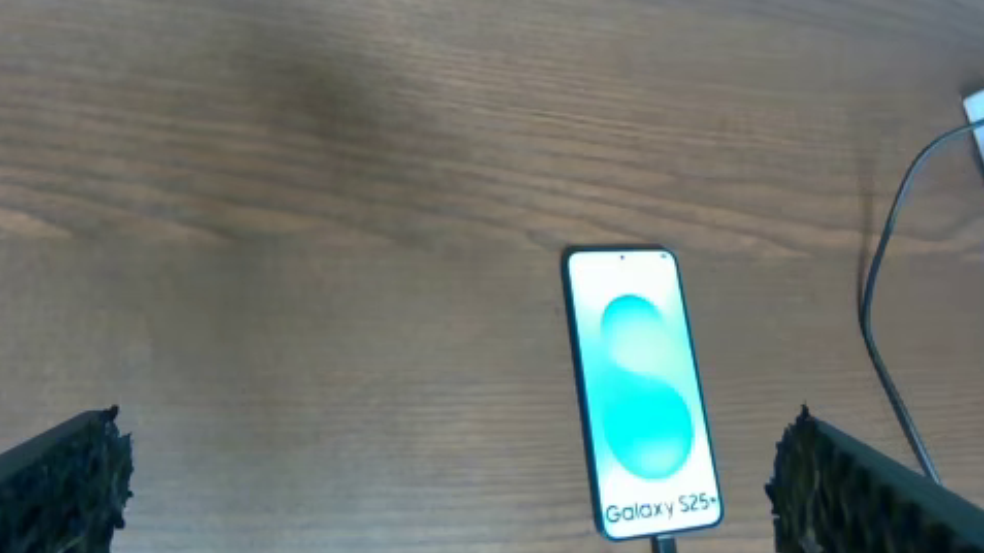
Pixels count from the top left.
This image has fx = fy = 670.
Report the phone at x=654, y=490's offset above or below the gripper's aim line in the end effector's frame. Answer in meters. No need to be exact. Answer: It's 0.22 meters down.
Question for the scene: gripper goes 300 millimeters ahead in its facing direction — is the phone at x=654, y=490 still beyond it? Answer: no
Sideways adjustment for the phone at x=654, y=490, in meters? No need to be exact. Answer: Approximately 0.11 meters to the right.
